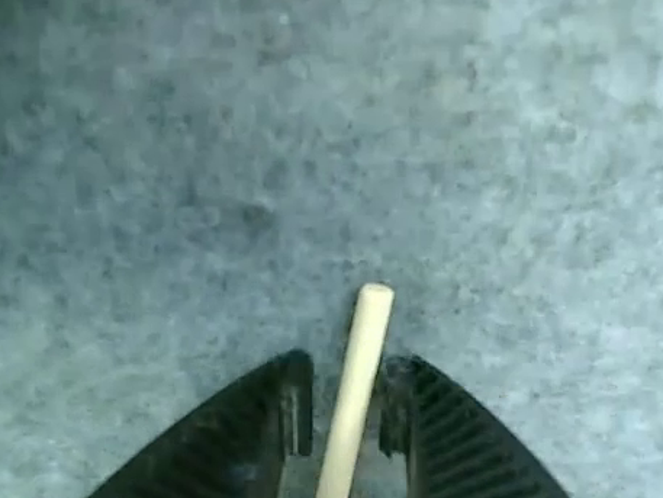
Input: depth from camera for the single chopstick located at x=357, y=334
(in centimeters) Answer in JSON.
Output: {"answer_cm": 11.2}
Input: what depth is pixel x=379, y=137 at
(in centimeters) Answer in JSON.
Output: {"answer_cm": 10.3}
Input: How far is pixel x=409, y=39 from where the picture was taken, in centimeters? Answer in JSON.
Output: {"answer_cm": 9.9}
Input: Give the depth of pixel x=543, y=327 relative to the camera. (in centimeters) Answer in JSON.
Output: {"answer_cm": 11.3}
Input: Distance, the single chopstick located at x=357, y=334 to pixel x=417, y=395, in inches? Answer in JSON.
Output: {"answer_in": 0.6}
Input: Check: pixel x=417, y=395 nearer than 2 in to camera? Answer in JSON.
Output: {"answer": false}
